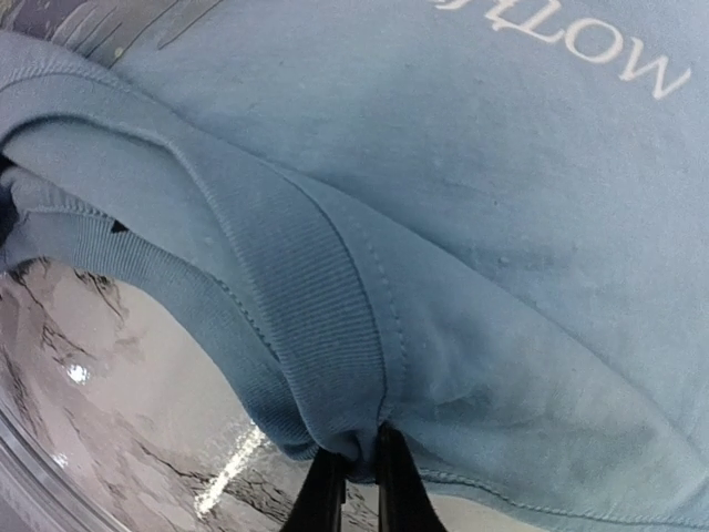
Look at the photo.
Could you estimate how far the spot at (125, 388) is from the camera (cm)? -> 11.3
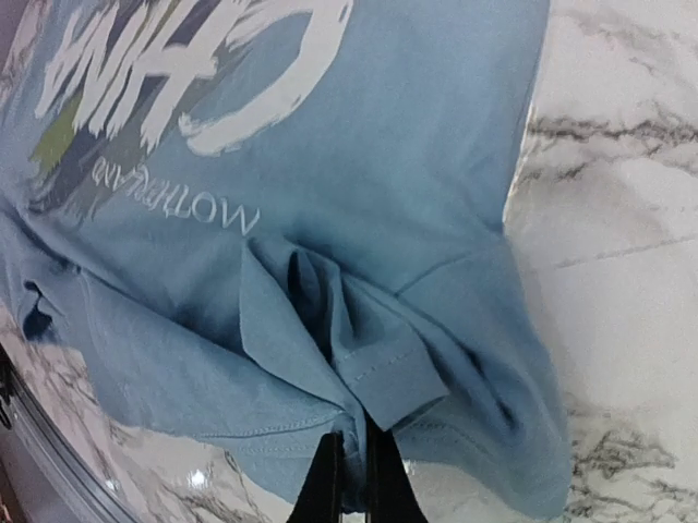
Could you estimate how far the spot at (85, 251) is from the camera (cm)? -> 20.8
